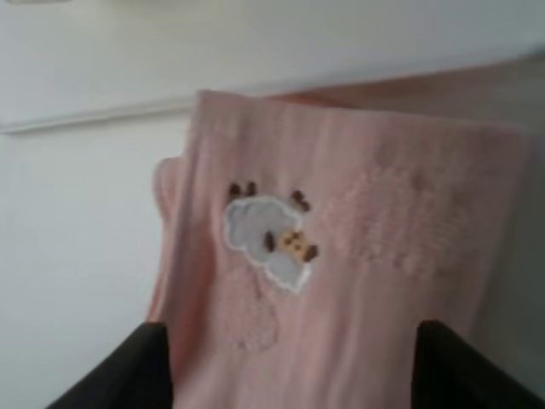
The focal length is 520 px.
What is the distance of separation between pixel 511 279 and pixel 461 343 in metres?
0.070

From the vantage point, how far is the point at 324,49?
0.646ft

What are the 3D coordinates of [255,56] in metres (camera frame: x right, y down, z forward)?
(-0.008, -0.062, 0.215)

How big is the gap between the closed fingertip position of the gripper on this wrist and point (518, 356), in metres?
0.088

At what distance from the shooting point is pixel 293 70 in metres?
0.205

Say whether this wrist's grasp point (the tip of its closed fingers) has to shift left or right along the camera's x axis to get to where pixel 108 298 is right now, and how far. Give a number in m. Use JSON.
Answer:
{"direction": "left", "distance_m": 0.093}

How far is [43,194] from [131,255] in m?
0.081

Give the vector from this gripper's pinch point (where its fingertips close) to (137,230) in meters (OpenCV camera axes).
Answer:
(-0.072, -0.018, 0.145)

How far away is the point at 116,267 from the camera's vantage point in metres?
0.278

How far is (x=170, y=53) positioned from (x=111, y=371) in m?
0.181

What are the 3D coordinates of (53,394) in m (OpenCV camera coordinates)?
(-0.138, 0.117, 0.326)

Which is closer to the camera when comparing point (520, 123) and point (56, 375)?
point (520, 123)

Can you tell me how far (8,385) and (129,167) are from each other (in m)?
0.201

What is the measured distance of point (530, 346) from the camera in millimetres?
163

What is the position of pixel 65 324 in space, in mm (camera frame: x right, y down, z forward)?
(-123, 70, 310)

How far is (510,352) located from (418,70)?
96 millimetres

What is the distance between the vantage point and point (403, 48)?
0.588ft

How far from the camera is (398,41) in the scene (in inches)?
7.09

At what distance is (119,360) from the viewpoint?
0.098m

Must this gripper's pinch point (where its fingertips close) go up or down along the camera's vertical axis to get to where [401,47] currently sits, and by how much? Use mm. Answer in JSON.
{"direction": "up", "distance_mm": 84}

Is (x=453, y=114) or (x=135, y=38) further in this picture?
(x=135, y=38)

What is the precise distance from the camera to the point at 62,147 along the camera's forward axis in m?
0.295

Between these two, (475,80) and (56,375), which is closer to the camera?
(475,80)

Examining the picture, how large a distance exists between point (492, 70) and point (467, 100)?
0.44 inches

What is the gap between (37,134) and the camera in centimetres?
30.8
